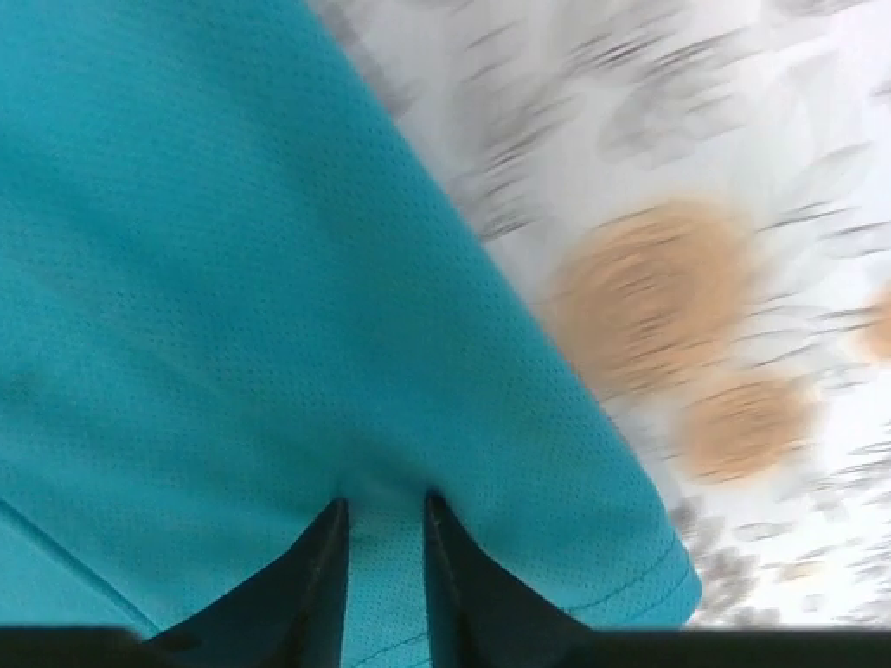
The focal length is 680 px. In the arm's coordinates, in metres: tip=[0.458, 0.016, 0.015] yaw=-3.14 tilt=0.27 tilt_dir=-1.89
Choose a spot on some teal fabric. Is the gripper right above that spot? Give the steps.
Teal fabric: at (166, 303)
Spot straight below the gripper: (385, 510)
Error right in the picture: about -0.039 m
Error up in the picture: about 0.049 m
Picture right, in the arm's axes = (cos(yaw), sin(yaw)) = (cos(-3.14), sin(-3.14)) = (-1.000, -0.002)
Picture up, in the arm's axes = (-sin(yaw), cos(yaw)) = (0.002, -1.000)
Move = error right * picture right + error up * picture up = -0.039 * (-1.000, -0.002) + 0.049 * (0.002, -1.000) = (0.039, -0.049) m
Target = tip + move = (0.458, 0.016) + (0.039, -0.049) = (0.497, -0.033) m
Distance to move = sqrt(0.039^2 + (-0.049)^2) = 0.063 m
Lined up (within 0.02 m)? 0.063 >= 0.02, so no
